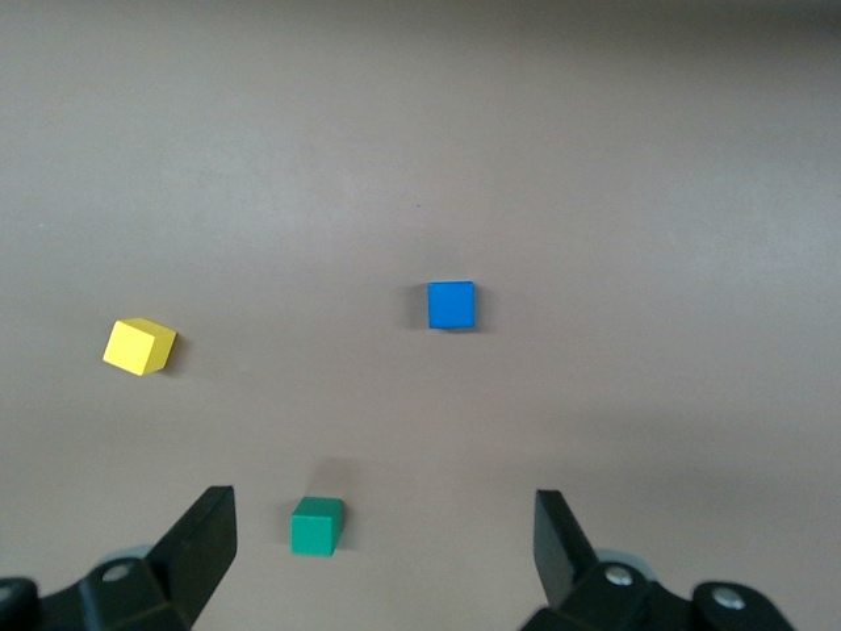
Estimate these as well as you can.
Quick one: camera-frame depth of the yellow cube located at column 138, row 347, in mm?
Roughly 573 millimeters.
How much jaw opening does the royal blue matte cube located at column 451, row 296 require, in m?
Roughly 0.049 meters.
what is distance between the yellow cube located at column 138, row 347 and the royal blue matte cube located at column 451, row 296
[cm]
Roughly 35.8 centimeters.
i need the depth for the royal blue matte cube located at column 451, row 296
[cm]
Roughly 54.9 centimeters.
